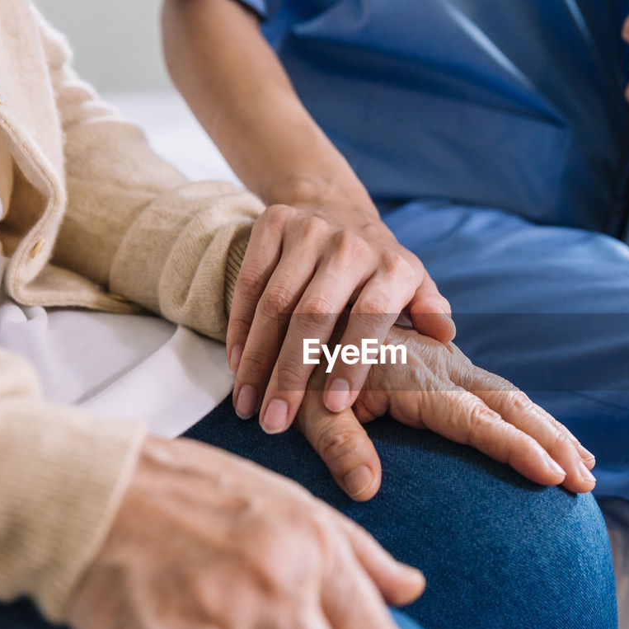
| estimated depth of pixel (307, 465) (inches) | 23 |
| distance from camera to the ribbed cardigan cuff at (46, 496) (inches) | 17 |
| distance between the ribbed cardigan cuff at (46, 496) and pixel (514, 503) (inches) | 10 |
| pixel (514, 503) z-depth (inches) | 22 |
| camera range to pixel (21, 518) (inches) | 17 |
